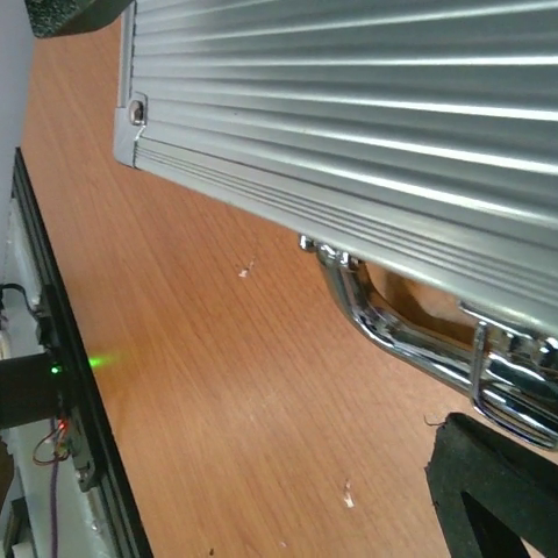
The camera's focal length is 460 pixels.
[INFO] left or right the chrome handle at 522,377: Right.
